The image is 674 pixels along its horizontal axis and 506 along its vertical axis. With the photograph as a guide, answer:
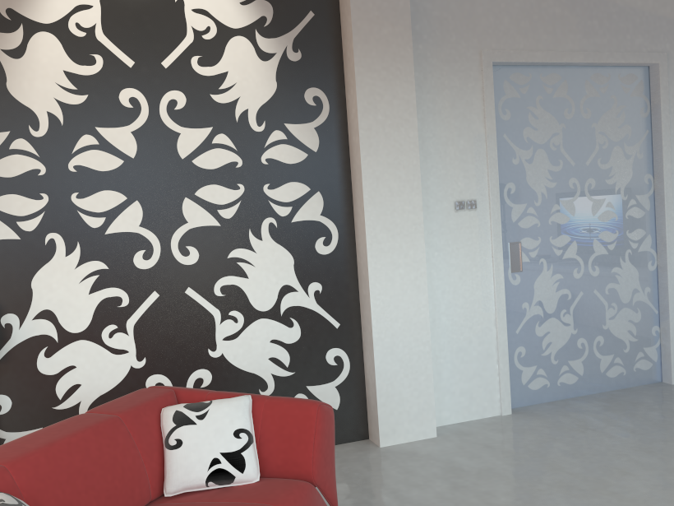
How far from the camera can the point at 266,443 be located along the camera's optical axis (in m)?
3.21

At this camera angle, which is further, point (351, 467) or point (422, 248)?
point (422, 248)

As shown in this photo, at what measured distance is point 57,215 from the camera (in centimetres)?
419

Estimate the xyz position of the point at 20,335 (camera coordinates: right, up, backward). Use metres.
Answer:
(-1.77, -0.46, -4.15)

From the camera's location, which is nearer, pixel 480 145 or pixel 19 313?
pixel 19 313

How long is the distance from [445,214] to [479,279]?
20.6 inches

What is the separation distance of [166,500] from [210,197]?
1955 millimetres

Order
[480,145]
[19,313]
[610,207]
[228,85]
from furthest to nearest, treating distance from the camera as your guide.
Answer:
[610,207]
[480,145]
[228,85]
[19,313]

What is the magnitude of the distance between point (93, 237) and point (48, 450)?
1.79 m

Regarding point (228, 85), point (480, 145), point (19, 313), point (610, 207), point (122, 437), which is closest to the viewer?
point (122, 437)

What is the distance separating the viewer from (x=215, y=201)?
446 centimetres

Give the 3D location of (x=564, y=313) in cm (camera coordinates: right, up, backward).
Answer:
(169, -45, -537)

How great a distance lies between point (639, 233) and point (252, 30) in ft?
10.7

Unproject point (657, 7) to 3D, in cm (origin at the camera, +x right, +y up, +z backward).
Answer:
(242, 185, -543)

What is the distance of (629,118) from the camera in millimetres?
5494

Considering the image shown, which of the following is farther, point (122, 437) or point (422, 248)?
point (422, 248)

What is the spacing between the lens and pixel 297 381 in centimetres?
466

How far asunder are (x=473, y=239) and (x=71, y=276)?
2587 millimetres

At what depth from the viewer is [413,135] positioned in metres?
4.63

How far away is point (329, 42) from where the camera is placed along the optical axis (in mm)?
4651

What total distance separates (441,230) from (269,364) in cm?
146

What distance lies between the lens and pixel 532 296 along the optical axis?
17.3 ft

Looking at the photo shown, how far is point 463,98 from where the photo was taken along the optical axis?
496 cm
